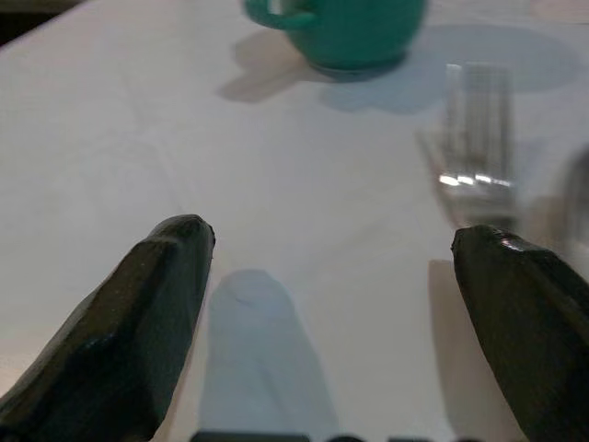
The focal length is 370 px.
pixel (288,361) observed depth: 96 mm
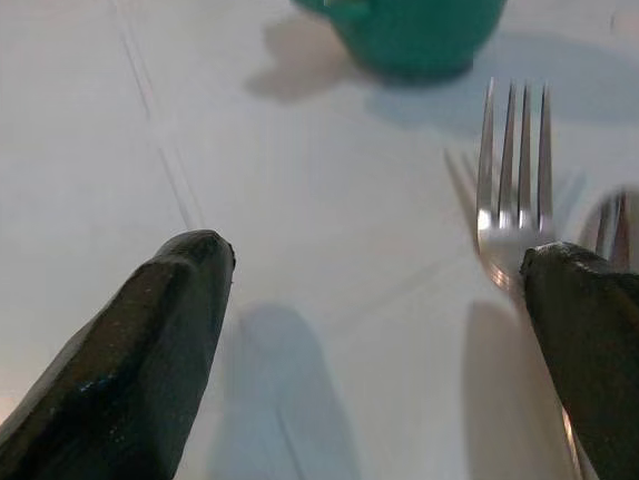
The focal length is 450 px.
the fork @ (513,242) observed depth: 132 mm
